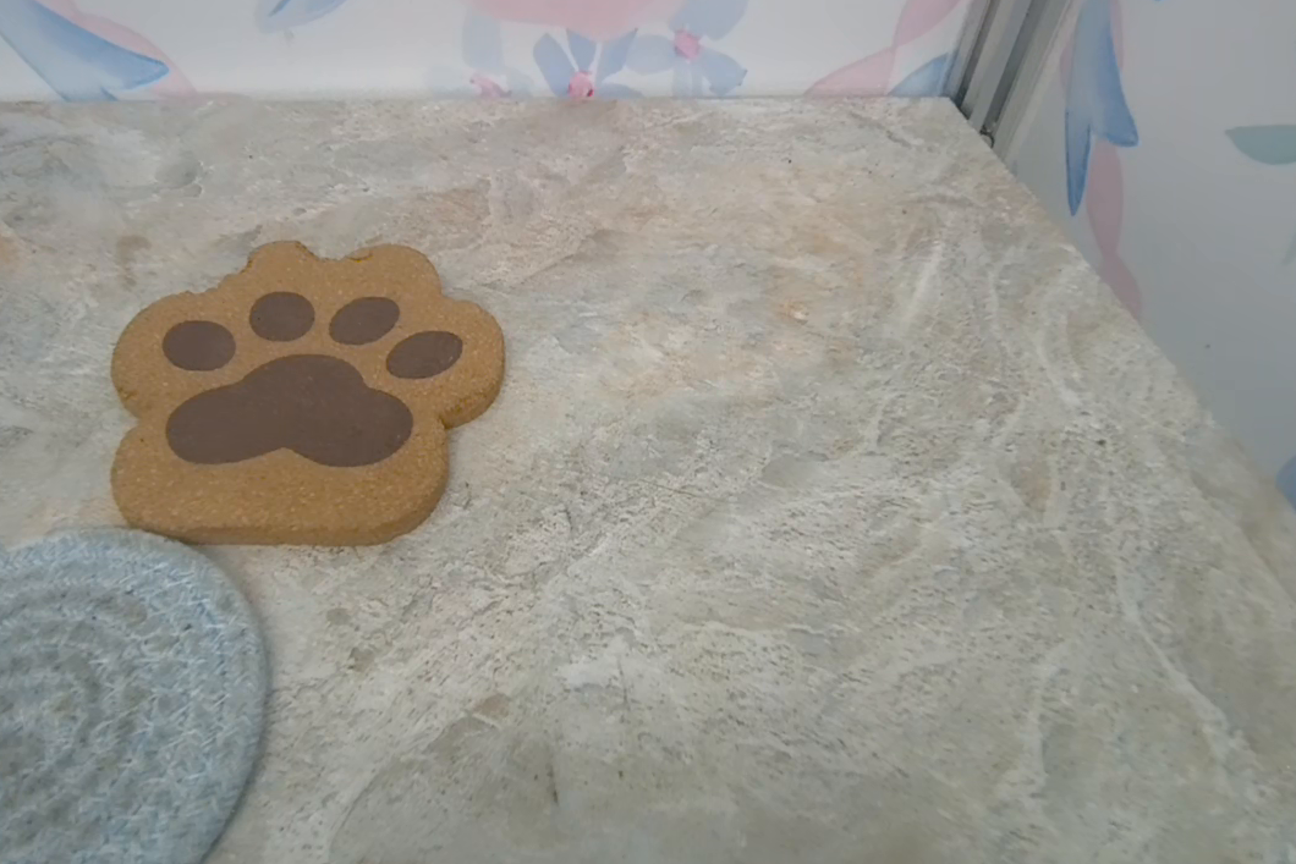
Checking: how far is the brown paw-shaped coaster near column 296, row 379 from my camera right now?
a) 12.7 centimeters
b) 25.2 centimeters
b
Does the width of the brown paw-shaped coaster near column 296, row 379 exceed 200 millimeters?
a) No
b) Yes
a
